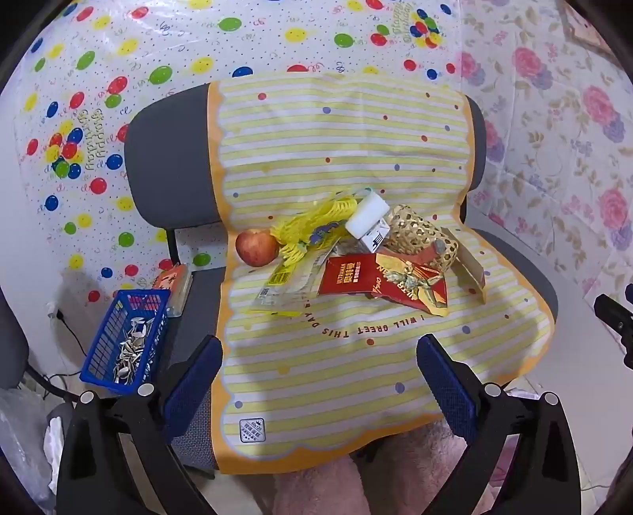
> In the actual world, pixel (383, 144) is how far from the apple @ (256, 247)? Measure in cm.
Roughly 31.2 cm
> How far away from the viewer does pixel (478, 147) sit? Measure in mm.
Roughly 452 mm
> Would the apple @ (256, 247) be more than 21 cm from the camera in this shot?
Yes
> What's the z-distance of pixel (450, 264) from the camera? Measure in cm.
Roughly 38.6 cm
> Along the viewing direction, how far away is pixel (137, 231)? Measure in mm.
Roughly 494 mm
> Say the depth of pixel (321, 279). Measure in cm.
Roughly 40.1 cm
